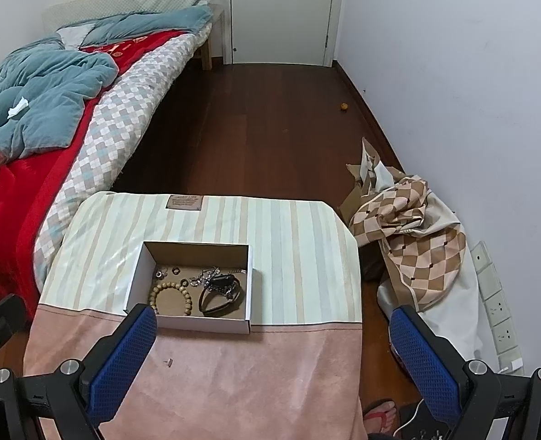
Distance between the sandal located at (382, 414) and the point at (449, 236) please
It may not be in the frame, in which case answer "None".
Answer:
55.7 cm.
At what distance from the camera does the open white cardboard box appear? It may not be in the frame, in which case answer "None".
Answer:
39.3 cm.
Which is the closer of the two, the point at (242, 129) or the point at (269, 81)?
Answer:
The point at (242, 129).
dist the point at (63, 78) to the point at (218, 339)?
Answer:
105.3 cm.
